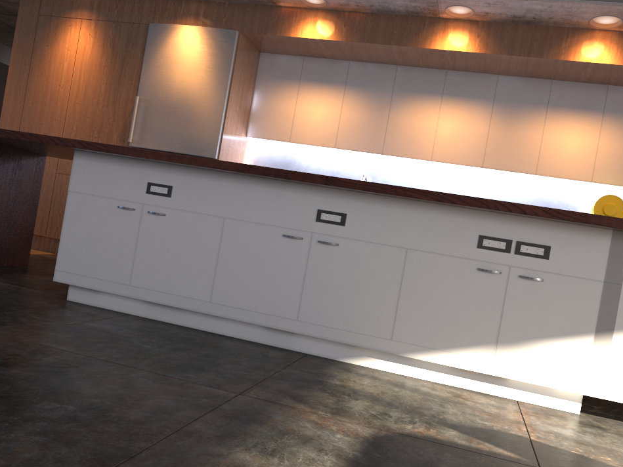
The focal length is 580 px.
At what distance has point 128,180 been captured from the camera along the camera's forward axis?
3442 mm

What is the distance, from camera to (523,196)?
5.60 m

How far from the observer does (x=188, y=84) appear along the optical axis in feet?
18.5

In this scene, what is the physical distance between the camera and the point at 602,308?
274 centimetres

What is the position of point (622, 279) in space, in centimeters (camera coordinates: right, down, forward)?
(148, 22, 272)

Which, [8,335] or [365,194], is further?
[365,194]

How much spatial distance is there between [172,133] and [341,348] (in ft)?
11.0

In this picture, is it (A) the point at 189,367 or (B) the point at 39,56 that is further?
(B) the point at 39,56

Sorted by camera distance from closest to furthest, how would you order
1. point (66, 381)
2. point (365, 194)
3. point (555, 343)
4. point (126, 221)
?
point (66, 381) < point (555, 343) < point (365, 194) < point (126, 221)

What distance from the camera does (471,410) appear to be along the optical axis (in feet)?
8.31

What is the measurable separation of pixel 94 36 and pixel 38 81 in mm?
776

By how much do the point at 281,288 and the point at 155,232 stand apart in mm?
831

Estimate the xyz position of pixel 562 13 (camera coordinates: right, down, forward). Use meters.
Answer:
(1.99, -1.75, 4.59)

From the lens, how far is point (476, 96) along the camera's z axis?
5.53m

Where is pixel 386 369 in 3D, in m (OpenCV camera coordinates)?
(0.40, 0.72, 3.05)

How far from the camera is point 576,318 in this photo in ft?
9.08

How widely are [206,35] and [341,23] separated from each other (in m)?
1.31

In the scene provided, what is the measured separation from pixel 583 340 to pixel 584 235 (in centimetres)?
51

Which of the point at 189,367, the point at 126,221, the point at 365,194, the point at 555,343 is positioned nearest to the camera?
the point at 189,367

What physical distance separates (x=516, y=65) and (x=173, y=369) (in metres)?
4.19

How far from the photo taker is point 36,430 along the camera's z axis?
5.22 ft

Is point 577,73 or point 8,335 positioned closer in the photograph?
point 8,335

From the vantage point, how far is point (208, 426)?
5.99 feet
